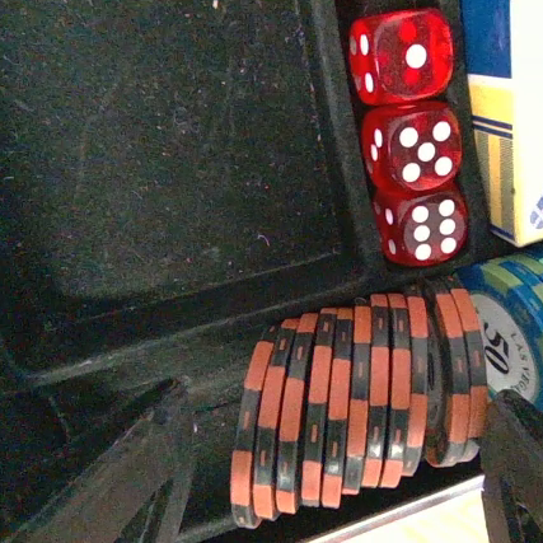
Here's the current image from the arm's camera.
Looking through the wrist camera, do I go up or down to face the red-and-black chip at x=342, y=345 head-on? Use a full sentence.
Per the wrist feed, pointing the jaws at the red-and-black chip at x=342, y=345 needs a move up.
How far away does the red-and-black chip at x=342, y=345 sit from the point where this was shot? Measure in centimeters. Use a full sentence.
The distance from the camera to the red-and-black chip at x=342, y=345 is 9 cm.
